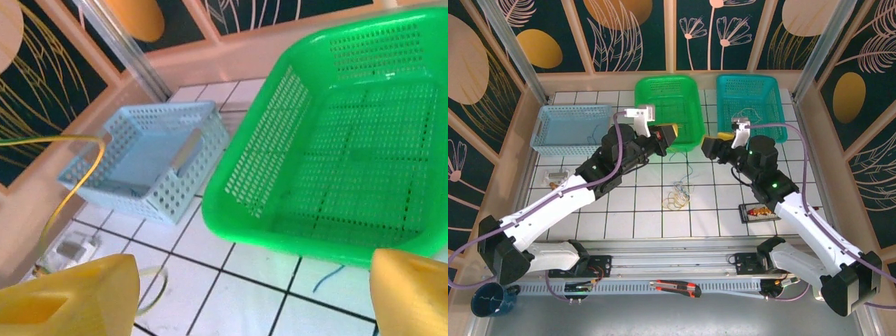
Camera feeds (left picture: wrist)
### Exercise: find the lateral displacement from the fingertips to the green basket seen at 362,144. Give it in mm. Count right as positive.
158

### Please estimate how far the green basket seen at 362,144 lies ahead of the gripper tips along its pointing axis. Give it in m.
0.366

